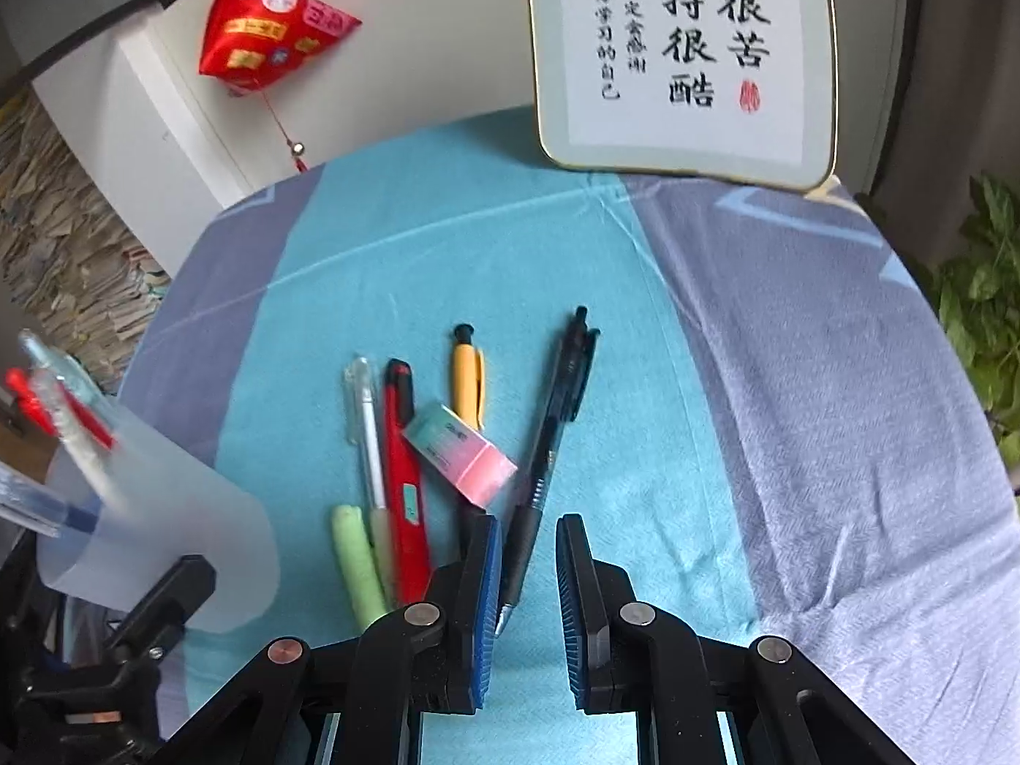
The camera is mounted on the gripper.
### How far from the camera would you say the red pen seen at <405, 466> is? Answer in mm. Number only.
174

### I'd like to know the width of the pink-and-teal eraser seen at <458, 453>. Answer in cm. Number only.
2.1

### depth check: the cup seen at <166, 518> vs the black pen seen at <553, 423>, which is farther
black pen

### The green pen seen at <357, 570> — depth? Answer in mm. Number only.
153

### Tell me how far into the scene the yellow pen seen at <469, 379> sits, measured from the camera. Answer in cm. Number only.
19.0

